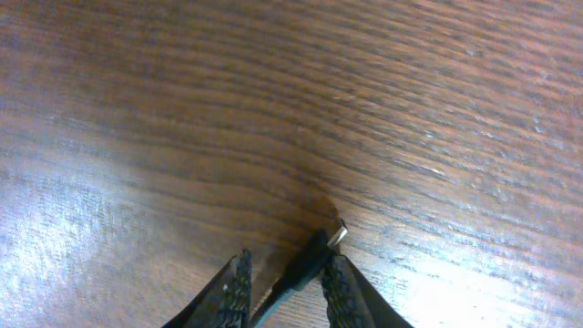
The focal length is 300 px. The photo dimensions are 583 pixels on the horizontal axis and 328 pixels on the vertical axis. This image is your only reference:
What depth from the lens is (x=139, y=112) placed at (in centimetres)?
9.5

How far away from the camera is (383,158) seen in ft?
0.29

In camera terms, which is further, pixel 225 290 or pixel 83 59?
pixel 83 59

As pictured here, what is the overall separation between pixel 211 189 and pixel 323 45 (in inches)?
2.23

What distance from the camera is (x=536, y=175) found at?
0.282ft

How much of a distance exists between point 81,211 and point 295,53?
92 mm

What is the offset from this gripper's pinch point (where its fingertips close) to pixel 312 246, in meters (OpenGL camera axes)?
(0.008, 0.008, -0.001)

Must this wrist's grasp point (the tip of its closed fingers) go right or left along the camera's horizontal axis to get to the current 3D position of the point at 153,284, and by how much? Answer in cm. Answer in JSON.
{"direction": "left", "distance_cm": 4.9}

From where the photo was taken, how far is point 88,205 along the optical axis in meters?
0.10

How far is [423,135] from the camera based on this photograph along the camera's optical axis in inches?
3.43

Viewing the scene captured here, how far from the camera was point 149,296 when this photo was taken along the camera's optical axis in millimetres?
107

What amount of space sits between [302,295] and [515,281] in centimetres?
6.8

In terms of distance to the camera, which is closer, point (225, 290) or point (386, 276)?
point (225, 290)

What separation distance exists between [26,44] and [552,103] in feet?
0.53

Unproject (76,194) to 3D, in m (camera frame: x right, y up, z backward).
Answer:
(-0.075, -0.011, -0.103)

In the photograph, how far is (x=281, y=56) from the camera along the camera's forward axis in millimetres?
87

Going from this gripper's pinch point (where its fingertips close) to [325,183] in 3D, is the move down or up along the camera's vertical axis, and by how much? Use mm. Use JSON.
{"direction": "up", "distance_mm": 28}

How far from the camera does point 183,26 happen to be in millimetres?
88

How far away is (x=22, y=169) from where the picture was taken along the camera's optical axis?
10.3 cm

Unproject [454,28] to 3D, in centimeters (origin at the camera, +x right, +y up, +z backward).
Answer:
(4.6, 3.7, -8.1)

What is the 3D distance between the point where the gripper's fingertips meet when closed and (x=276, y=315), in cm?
2.1

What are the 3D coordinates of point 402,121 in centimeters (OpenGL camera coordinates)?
(3.3, 1.2, -8.7)

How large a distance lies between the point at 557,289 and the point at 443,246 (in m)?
0.04

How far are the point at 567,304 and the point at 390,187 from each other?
67 millimetres
